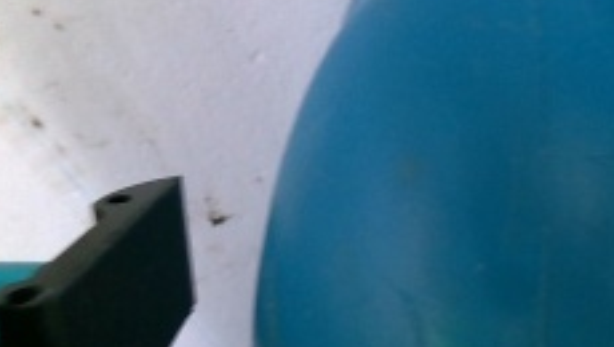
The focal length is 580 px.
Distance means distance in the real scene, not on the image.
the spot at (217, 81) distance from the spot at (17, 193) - 97mm
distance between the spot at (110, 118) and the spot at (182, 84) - 32mm
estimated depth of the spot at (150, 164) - 237mm
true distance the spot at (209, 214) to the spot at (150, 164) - 30mm
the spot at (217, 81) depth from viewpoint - 221mm
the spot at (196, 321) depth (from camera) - 265mm
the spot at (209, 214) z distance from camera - 243mm
